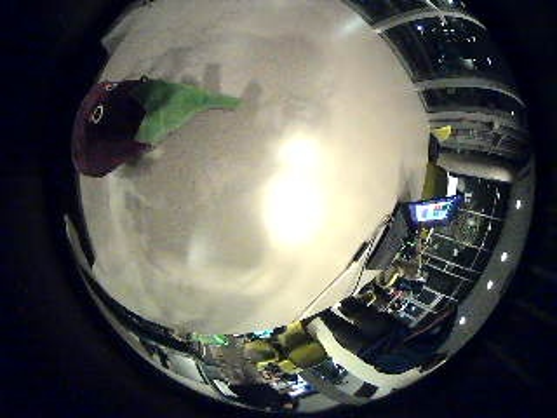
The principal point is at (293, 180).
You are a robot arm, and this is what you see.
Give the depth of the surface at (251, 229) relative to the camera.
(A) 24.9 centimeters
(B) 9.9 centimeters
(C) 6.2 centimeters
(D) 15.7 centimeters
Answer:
D
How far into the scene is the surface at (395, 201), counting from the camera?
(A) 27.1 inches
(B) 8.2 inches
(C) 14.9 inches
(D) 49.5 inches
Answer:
C
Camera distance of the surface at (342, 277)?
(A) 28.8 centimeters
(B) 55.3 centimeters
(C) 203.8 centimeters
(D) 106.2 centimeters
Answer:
A
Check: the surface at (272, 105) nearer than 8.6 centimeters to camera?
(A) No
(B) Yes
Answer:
A
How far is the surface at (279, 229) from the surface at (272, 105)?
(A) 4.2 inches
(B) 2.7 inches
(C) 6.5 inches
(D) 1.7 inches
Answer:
C
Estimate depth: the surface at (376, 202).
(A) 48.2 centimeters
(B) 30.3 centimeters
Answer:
B
